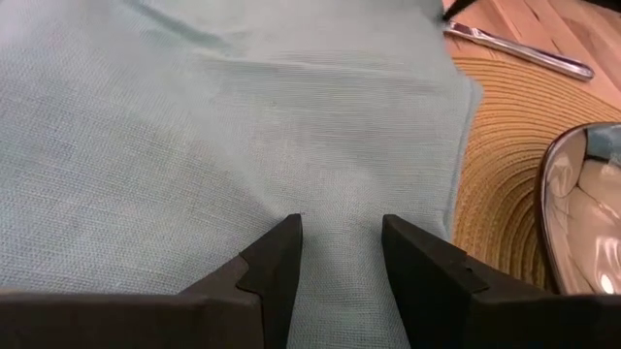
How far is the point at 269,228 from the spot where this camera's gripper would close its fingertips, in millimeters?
26

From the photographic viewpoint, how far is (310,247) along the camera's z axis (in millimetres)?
108

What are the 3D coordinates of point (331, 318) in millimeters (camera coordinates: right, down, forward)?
(6, 45, 99)

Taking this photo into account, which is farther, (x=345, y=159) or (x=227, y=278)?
(x=345, y=159)

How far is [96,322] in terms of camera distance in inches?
1.35

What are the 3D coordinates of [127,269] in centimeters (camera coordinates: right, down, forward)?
(-5.7, 2.8, 9.5)

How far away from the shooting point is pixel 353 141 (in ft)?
0.450

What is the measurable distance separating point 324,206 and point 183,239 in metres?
0.050

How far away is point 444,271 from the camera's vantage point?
67mm

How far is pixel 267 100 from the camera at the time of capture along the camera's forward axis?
0.457 ft

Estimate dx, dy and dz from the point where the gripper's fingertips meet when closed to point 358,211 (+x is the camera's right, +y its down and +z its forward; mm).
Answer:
(7, -6, 9)

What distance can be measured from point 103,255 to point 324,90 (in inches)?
4.28

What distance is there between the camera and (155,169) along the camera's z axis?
0.367 feet

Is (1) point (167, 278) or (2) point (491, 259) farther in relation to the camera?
(2) point (491, 259)

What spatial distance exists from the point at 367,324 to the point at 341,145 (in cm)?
7.0

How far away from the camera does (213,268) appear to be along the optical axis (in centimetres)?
10.1

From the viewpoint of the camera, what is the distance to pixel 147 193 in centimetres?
10.8

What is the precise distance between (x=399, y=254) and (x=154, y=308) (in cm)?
7.0

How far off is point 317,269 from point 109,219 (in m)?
0.070

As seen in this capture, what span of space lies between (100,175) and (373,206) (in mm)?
98

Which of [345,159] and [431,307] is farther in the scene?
[345,159]

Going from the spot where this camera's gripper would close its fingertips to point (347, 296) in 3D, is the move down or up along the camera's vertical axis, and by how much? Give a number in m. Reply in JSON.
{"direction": "down", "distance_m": 0.019}

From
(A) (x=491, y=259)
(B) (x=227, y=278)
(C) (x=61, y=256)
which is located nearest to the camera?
(B) (x=227, y=278)

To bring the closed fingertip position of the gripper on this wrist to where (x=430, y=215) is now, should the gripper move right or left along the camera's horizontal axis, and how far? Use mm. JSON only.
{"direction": "right", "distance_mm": 36}

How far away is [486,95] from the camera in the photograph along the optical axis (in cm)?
16.8

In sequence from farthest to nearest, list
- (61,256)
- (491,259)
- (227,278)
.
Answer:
(491,259) > (61,256) > (227,278)

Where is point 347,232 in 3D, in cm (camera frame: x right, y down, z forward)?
(1.2, 1.9, 11.3)
